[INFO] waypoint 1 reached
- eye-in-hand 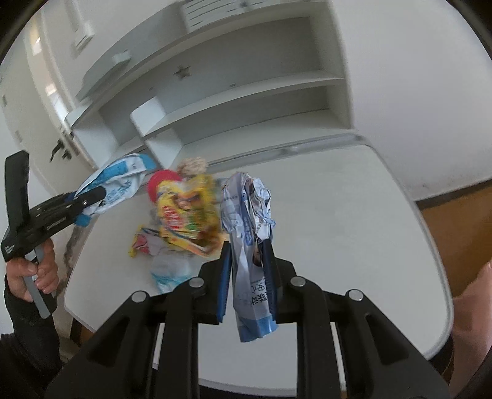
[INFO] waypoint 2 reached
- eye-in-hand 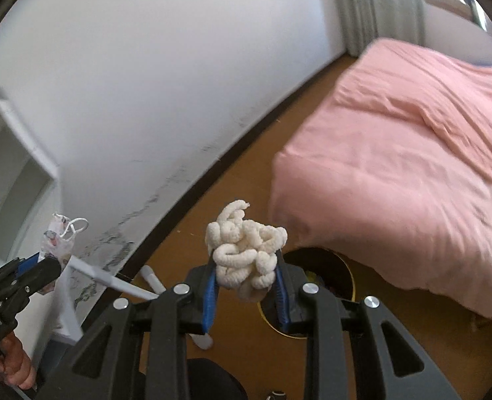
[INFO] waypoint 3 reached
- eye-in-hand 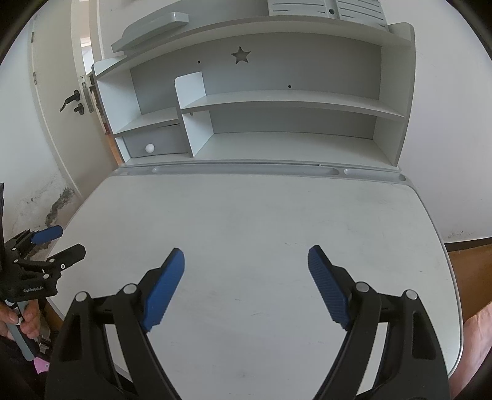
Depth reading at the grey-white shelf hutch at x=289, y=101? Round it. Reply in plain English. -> The grey-white shelf hutch at x=289, y=101 is at a depth of 0.31 metres.
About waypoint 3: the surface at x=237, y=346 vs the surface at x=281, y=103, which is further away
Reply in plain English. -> Comparing the surface at x=237, y=346 with the surface at x=281, y=103, the object at greater depth is the surface at x=281, y=103.
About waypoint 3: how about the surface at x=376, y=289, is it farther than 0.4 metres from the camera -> No
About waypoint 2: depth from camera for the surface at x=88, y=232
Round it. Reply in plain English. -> In camera coordinates, the surface at x=88, y=232 has a depth of 0.67 metres.
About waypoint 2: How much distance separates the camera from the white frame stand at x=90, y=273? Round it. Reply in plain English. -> The z-distance from the camera to the white frame stand at x=90, y=273 is 0.43 metres.
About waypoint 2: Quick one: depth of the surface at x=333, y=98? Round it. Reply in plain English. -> The range from the camera to the surface at x=333, y=98 is 0.56 metres.
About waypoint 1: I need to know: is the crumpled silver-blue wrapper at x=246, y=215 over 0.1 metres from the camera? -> Yes
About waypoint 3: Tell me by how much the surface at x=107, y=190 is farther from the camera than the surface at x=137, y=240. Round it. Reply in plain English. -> Seen from the camera, the surface at x=107, y=190 lies further off than the surface at x=137, y=240 by about 0.13 metres.
